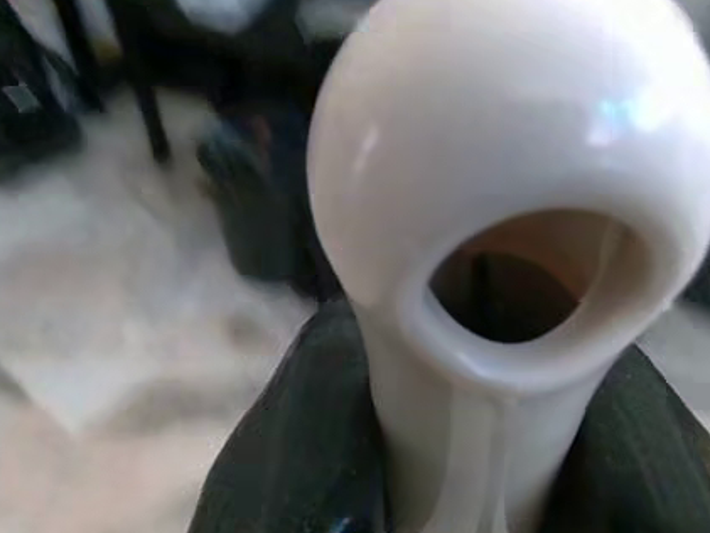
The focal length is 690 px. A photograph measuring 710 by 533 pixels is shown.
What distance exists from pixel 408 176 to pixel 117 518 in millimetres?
1019

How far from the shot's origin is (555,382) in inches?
2.27

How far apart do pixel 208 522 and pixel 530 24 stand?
0.051 metres

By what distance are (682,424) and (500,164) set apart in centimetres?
3.1

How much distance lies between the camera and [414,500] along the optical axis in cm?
7.1

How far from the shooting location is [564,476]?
0.222ft

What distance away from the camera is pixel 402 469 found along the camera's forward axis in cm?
6.8

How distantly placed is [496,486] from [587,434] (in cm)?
1.0

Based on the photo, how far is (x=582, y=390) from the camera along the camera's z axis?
60 millimetres

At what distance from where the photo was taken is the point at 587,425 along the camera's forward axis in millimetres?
65

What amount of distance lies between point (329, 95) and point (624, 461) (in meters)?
0.044

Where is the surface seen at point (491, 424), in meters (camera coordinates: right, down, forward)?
(0.012, 0.014, 0.060)

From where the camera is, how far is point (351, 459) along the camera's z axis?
62 millimetres

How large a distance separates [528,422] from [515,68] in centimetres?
3.1

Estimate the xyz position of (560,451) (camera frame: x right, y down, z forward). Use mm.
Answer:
(20, 18, 65)

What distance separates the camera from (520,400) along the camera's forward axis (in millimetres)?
58

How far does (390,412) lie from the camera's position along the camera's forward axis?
0.064 m

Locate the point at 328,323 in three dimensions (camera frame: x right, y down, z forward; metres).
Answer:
(-0.003, 0.006, 0.076)
